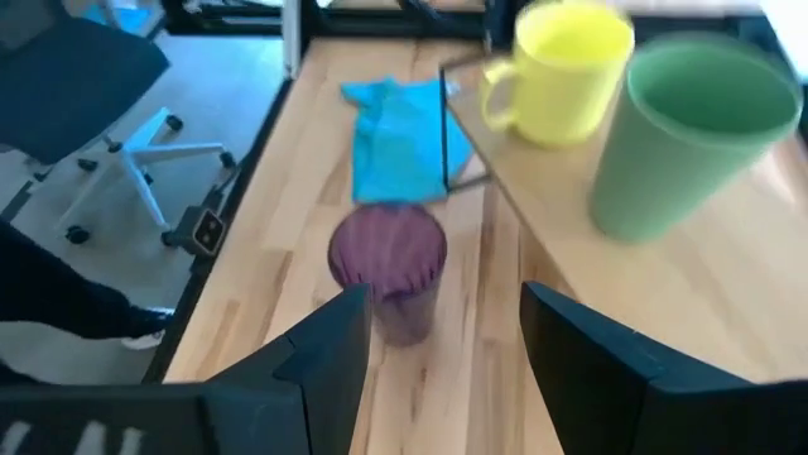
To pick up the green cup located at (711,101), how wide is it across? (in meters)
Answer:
0.086
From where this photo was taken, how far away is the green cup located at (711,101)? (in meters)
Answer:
0.257
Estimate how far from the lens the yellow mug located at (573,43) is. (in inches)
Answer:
13.7
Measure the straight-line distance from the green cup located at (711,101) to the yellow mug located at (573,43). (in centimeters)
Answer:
13.1
